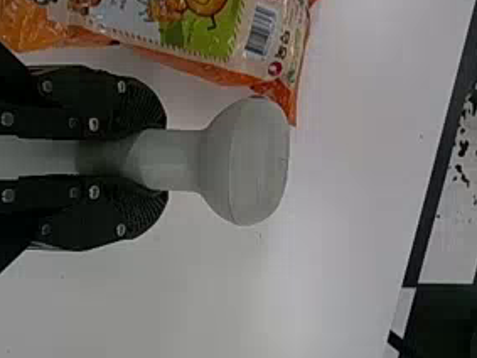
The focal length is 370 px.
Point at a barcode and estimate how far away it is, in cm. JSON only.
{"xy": [265, 16], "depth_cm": 25.2}
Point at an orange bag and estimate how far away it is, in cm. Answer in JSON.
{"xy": [206, 10], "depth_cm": 24.0}
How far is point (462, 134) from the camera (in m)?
1.600
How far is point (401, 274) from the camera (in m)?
0.461
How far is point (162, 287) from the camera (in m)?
0.325
